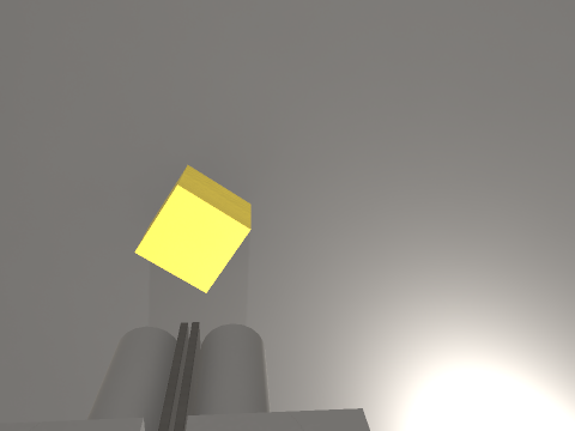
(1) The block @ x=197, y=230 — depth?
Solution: ~6.6 inches.
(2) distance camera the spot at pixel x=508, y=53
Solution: ~7.2 inches.
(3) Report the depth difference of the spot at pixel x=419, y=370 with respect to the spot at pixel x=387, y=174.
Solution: ~1.2 inches.
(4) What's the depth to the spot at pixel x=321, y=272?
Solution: ~8.1 inches.
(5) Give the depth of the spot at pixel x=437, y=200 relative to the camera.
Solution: ~7.9 inches.
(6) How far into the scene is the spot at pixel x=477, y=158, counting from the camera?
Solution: ~7.7 inches.
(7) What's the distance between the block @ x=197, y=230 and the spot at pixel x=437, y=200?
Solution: ~3.7 inches.
